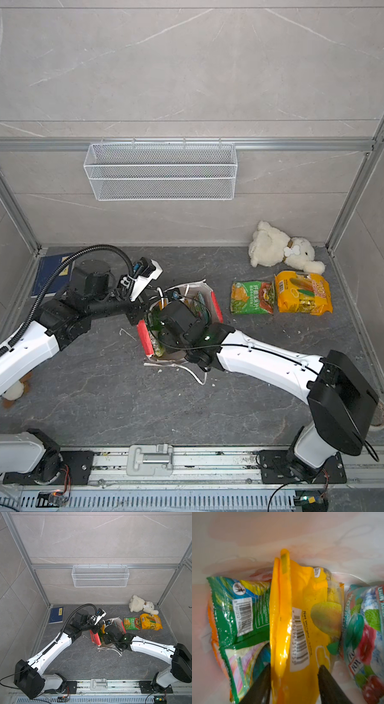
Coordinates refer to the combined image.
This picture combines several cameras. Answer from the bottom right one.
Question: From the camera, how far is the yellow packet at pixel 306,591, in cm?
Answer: 10.3 centimetres

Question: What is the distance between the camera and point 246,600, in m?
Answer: 0.124 metres

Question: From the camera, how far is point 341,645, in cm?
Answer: 16.5 centimetres

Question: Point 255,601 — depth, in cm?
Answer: 13.2 centimetres

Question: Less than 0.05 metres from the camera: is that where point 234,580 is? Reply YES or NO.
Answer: NO

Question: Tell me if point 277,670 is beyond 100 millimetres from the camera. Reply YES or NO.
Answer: NO

